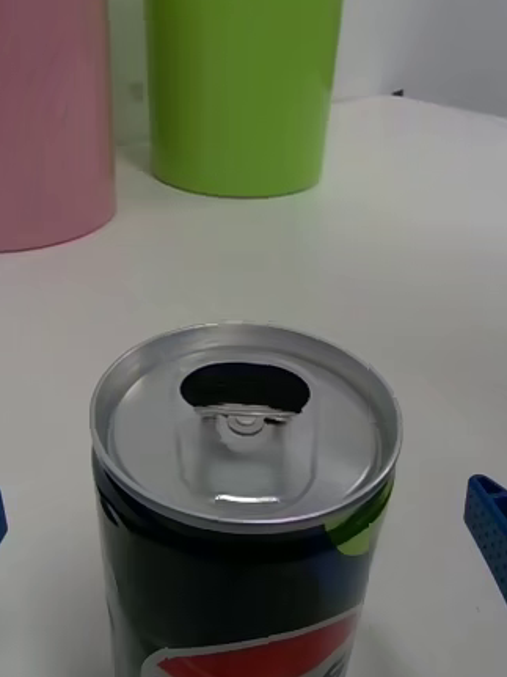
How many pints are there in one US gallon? Eight pints
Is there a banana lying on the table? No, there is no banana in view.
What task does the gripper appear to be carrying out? It seems to be lining up to grasp the item standing between its fingers.
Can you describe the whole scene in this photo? An opened drink can with a dark body and a silver top stands on a white surface, seen from above at an angle. Behind it are the lower parts of a pink container and a bright green one. Blue gripper tips show at the left and right edges.
From where this photo was taken, how far away is the spot at (101, 473)? 97 mm
Find the depth of the can at (245, 558). 89 mm
What's the 3D distance the spot at (101, 473) to the spot at (193, 106)? 409 mm
